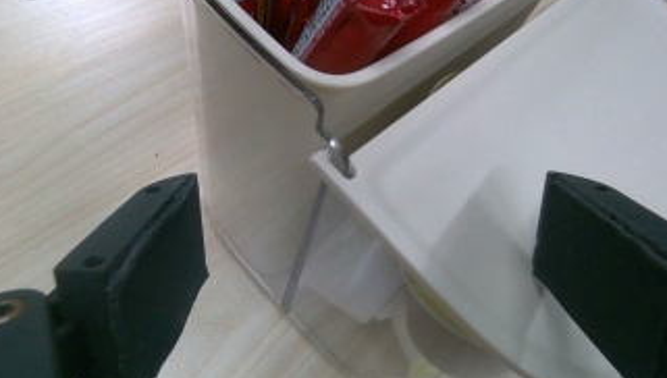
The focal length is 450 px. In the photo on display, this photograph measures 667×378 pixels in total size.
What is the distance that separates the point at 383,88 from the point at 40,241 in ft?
0.57

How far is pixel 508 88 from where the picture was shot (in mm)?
130

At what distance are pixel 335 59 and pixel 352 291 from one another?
8.1 centimetres

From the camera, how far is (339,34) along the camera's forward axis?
104mm

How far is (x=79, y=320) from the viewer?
2.46 inches

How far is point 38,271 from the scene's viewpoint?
7.38 inches

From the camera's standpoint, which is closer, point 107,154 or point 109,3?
point 107,154

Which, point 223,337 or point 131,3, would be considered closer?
point 223,337

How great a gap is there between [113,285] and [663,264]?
0.248 feet

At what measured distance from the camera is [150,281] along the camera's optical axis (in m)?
0.07

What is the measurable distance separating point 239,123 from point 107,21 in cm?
19.7

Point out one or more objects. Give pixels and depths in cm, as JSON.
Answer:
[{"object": "white hinged lid", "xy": [593, 129], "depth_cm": 12.7}]

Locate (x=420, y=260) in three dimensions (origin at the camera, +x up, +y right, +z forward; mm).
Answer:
(-15, 18, 95)

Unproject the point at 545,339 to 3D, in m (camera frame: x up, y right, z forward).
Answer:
(-0.028, 0.039, 0.085)

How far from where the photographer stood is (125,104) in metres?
0.24

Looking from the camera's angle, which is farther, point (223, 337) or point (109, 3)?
point (109, 3)

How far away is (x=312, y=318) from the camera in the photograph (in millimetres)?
197

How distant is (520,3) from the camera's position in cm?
13.3
